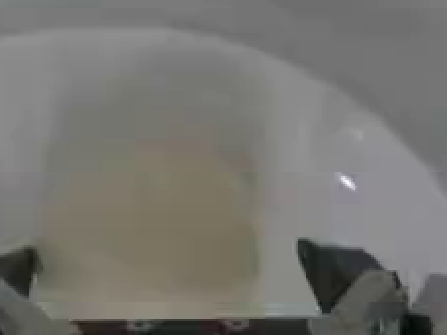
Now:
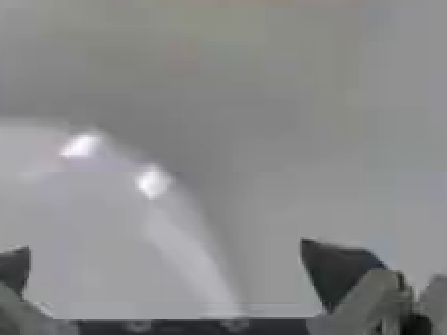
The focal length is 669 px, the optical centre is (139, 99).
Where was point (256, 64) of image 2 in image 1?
out of view
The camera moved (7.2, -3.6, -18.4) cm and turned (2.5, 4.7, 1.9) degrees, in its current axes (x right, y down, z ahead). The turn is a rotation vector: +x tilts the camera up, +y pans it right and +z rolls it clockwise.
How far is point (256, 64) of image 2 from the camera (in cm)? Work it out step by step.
Same point in image 1: out of view, so can't triangulate
Depth ≈ 49.9 cm
